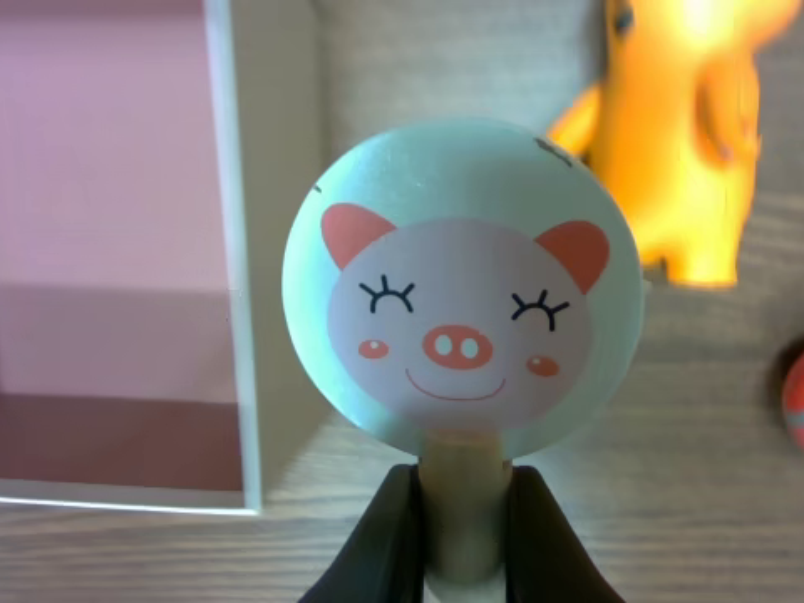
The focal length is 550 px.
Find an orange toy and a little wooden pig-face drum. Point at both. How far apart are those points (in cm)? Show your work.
Orange toy: at (657, 126), depth ≈ 18.2 cm
Little wooden pig-face drum: at (463, 283), depth ≈ 8.1 cm
Gap in the image plane ≈ 8.6 cm
Depth gap = 18.2 - 8.1 = 10.1 cm
Straight-line distance = sqrt(gap in the image plane^2 + depth gap^2) = sqrt(8.6^2 + 10.1^2) = 13.3 cm
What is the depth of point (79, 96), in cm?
25.2
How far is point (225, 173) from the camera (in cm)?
16.6
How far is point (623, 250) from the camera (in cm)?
8.3
